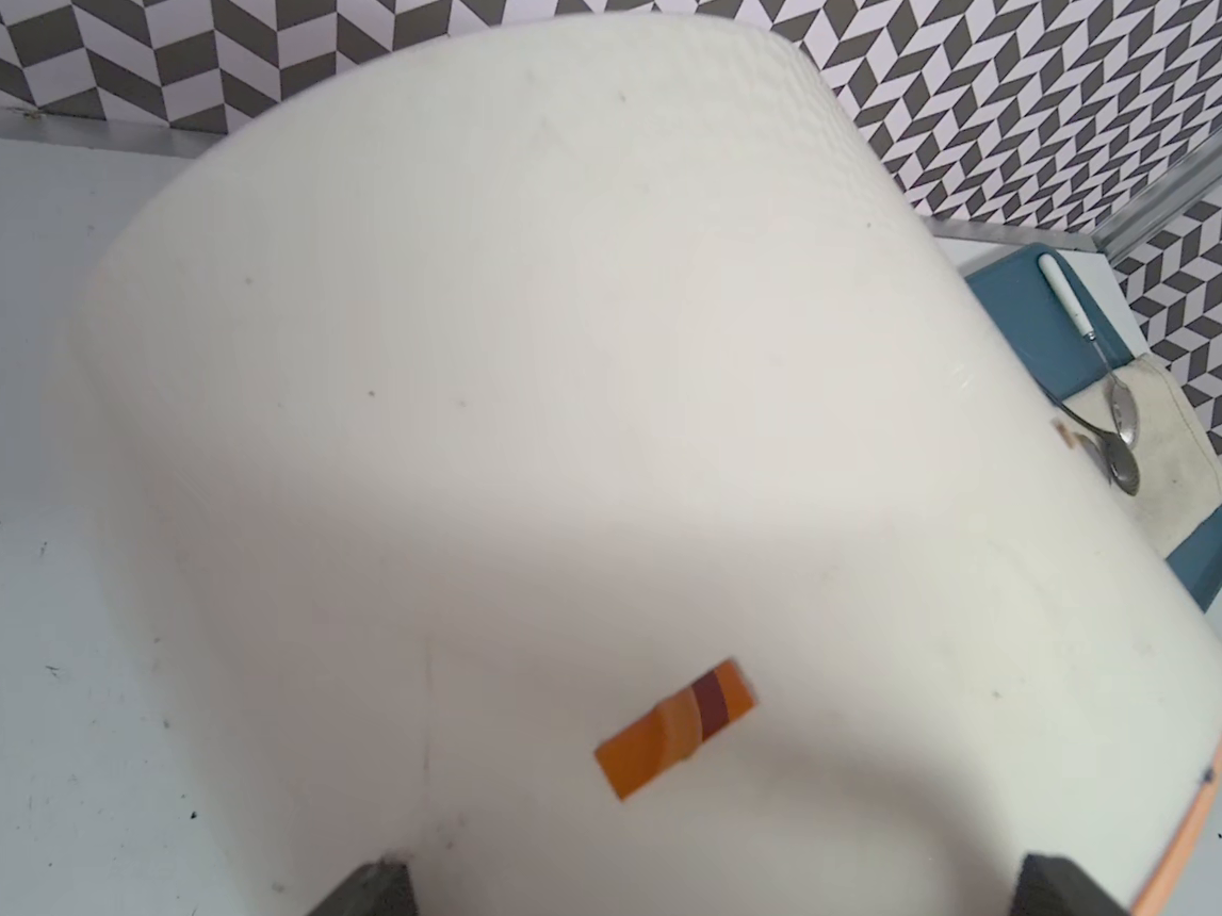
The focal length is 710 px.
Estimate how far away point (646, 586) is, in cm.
10.3
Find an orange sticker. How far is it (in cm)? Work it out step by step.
Pixel: (674, 723)
Opposite edges: (605, 776), (746, 681)
Size in the image = √((746 - 605)² + (776 - 681)²) = 170 px
Physical size ≈ 2.3 cm
Distance = focal length × physical size / size in the image = 710 × 2.3 / 170 = 9.6 cm
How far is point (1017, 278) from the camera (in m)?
0.627
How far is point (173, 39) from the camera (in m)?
0.333
